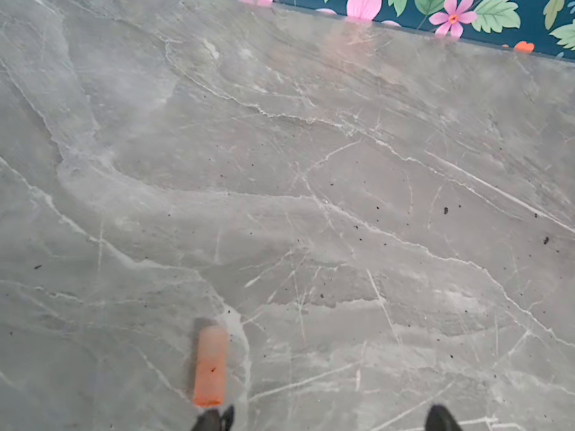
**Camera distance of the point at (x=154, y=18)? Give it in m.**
0.39 meters

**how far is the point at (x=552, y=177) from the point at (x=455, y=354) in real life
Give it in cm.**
23 centimeters

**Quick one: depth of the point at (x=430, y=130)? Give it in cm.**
40 centimeters

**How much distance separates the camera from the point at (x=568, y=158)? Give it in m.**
0.43 meters

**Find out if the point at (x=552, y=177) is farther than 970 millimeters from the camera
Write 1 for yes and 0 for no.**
0

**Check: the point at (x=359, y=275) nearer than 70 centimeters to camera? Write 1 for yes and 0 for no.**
1

